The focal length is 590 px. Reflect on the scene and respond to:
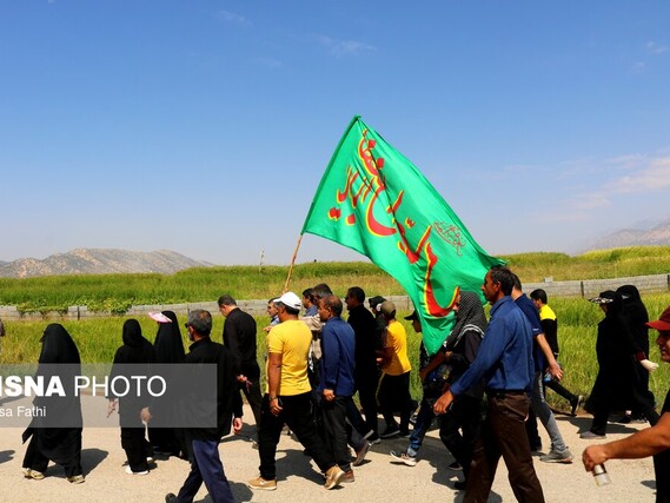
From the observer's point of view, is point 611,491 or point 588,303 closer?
point 611,491

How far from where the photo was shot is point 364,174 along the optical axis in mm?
7093

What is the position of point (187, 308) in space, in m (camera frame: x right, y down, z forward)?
(-5.13, 1.97, 20.62)

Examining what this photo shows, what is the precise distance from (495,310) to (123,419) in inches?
155

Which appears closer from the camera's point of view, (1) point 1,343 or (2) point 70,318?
(1) point 1,343

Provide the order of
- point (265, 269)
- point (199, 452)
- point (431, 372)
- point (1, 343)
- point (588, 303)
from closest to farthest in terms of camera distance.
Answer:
point (199, 452), point (431, 372), point (1, 343), point (588, 303), point (265, 269)

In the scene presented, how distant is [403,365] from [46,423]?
12.8 ft

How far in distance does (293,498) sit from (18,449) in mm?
3778

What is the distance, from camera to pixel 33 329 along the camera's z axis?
1572 cm

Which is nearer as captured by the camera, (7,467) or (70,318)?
(7,467)

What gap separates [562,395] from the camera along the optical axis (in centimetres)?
795

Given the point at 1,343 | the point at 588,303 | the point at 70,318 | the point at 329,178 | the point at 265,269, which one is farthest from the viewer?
the point at 265,269

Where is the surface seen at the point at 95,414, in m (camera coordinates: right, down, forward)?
(-3.58, 2.44, 8.87)

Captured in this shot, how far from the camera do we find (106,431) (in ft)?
26.0

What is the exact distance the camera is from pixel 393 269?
652cm

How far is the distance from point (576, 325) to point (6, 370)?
515 inches

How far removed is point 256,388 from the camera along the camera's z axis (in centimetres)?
723

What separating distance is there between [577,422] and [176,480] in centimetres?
515

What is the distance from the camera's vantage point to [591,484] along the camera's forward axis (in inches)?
219

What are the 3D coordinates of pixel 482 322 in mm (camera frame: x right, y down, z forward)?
(1366, 656, 5517)

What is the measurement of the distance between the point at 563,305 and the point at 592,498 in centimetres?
1239

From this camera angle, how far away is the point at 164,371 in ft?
20.8

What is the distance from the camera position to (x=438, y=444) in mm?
7005
